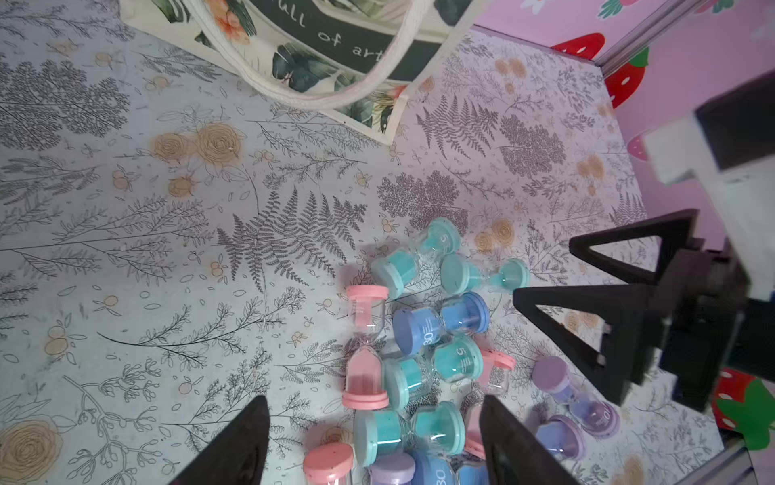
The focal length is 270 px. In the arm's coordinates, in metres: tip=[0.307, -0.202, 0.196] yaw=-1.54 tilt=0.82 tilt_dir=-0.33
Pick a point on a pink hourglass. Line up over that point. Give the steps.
Pink hourglass: at (365, 374)
Where the gripper would land: (311, 360)
Error right in the picture: about 0.045 m
Error up in the picture: about -0.010 m
Picture right, in the arm's axes = (cos(yaw), sin(yaw)) = (cos(-1.54), sin(-1.54)) = (0.031, -1.000)
Picture up, in the arm's axes = (-sin(yaw), cos(yaw)) = (1.000, 0.031)
Move = error right * picture right + error up * picture up = 0.045 * (0.031, -1.000) + (-0.010) * (1.000, 0.031) = (-0.009, -0.045) m
Target = tip + move = (0.307, -0.202) + (-0.009, -0.045) = (0.298, -0.247) m
Length of the move = sqrt((-0.009)^2 + (-0.045)^2) = 0.046 m
Lined up before moving (within 0.02 m)? 0.046 >= 0.02, so no
